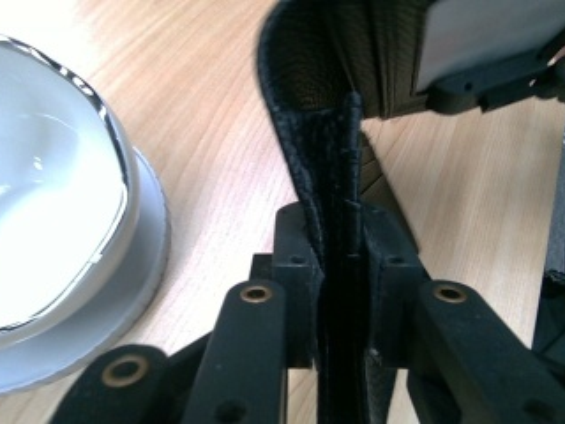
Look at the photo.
[INFO] camera depth of the white saucer seen at (129,292): 21.3 cm
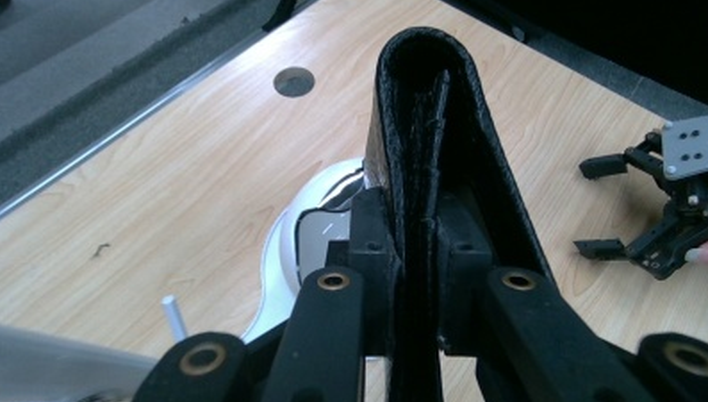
[INFO] camera depth of the white stand seen at (293,243): 26.2 cm
